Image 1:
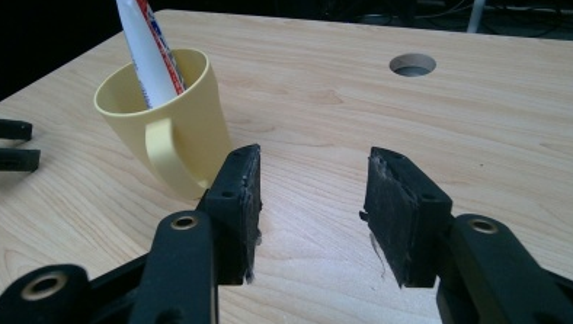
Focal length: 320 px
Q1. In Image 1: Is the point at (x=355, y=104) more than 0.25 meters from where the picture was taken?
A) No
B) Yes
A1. B

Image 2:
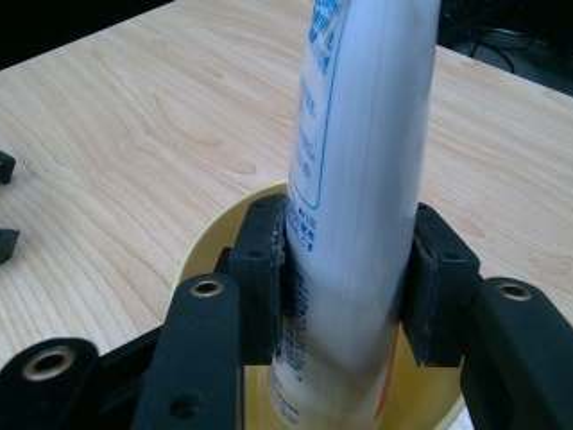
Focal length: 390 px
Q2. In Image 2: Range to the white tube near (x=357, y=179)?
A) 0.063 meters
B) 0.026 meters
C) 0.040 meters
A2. A

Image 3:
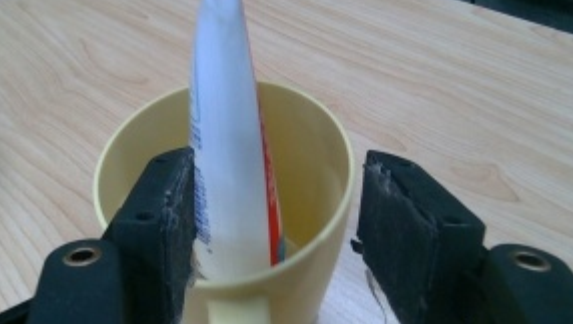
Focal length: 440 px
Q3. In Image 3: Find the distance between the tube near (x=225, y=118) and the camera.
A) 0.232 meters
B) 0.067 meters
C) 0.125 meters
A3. C

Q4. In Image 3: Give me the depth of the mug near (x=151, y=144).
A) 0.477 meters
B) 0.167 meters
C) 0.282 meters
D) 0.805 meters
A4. B

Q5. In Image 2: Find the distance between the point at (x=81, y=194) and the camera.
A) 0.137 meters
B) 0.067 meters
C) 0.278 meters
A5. C

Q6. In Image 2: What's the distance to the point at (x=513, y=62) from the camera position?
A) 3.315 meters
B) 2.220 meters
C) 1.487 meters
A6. C

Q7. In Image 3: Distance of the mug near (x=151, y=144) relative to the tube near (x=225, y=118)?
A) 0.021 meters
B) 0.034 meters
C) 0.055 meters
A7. C

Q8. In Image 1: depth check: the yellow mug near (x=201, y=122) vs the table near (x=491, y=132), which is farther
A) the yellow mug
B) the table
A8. B

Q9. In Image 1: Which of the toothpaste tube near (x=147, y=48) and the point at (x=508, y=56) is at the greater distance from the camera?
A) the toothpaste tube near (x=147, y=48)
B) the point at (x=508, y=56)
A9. B

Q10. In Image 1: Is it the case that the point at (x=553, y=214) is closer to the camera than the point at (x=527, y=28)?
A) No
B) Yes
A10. B

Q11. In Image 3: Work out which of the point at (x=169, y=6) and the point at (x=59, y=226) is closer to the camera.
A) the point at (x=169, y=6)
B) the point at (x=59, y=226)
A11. B

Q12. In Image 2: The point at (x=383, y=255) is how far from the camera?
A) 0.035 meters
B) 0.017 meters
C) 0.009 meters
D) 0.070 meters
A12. D

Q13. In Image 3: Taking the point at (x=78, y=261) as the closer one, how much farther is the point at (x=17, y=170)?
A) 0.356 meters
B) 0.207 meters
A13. B

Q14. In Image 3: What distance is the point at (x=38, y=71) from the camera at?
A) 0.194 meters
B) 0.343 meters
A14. B

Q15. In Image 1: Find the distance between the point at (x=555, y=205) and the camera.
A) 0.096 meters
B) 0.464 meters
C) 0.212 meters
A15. C

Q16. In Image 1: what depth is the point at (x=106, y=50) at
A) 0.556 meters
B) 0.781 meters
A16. A

